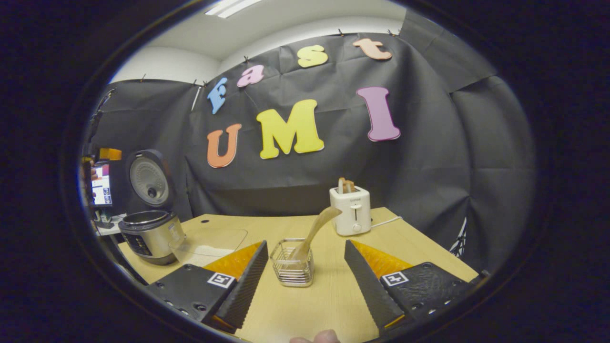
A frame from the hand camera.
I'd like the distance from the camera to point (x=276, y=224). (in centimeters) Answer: 72.1 cm
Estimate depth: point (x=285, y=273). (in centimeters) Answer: 26.8 cm
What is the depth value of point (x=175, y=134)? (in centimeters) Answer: 95.2 cm
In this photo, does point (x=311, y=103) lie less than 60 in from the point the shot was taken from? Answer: Yes
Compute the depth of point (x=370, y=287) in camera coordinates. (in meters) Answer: 0.073 m
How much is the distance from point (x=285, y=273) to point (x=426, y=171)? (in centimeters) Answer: 73.9 cm
